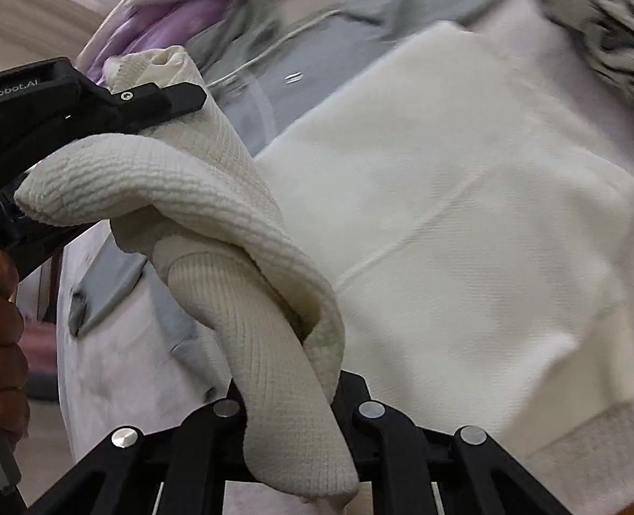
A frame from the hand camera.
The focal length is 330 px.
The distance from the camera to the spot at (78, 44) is 187.0 centimeters.
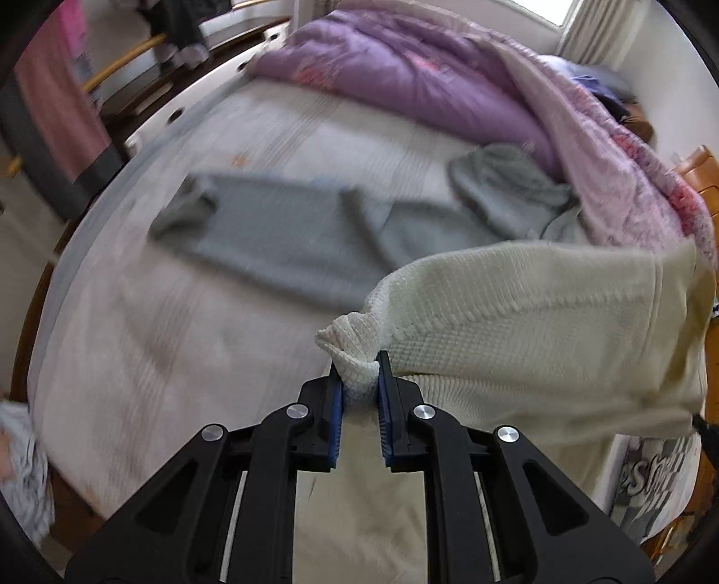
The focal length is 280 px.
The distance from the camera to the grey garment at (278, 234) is 30.7 centimeters.
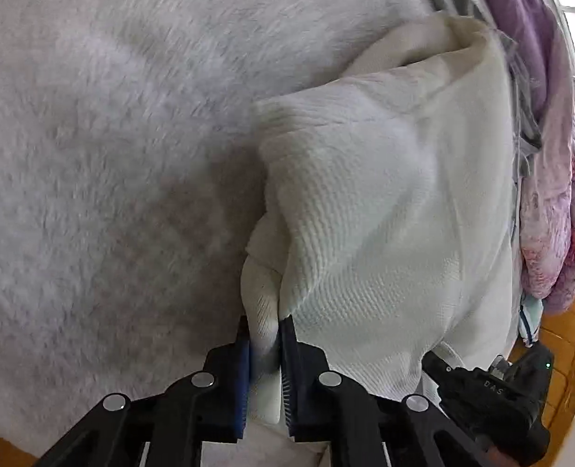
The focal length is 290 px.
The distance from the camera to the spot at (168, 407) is 5.6 centimeters.
